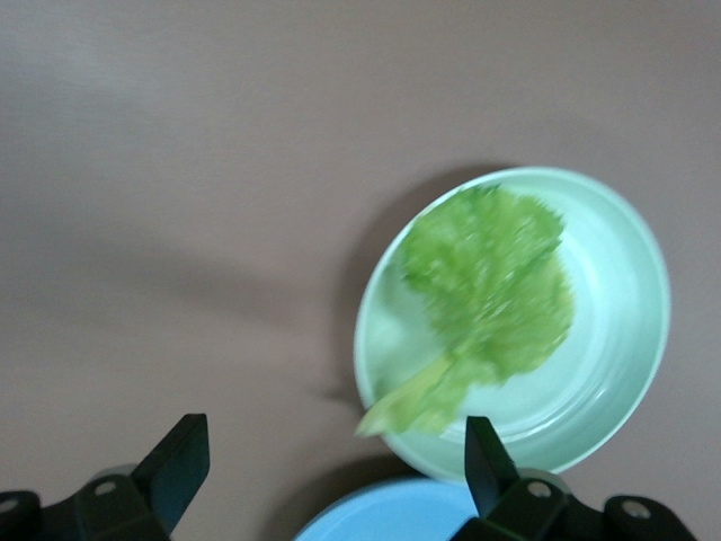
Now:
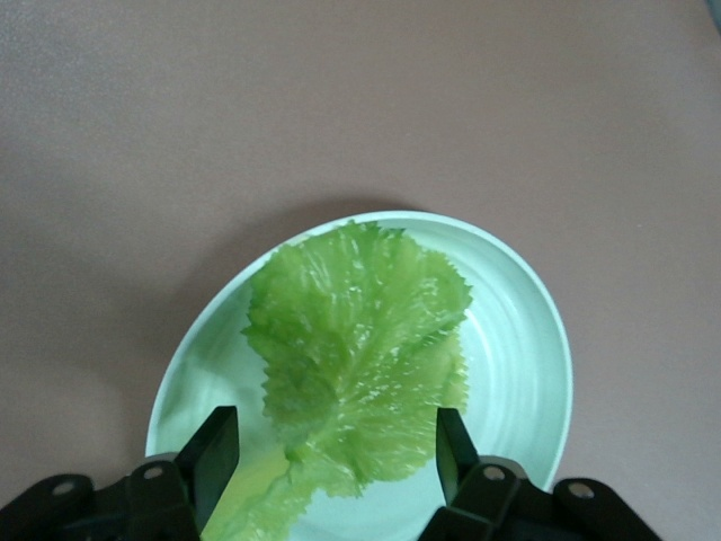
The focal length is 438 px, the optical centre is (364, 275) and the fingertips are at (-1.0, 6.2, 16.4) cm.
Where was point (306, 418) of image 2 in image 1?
[456, 329]
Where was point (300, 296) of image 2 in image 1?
[433, 250]
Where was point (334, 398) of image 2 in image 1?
[471, 316]
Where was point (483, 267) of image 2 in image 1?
[570, 198]
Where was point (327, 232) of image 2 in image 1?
[444, 201]
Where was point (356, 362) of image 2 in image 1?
[482, 289]
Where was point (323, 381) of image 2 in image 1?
[462, 304]
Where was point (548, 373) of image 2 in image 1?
[641, 273]
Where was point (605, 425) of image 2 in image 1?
[710, 310]
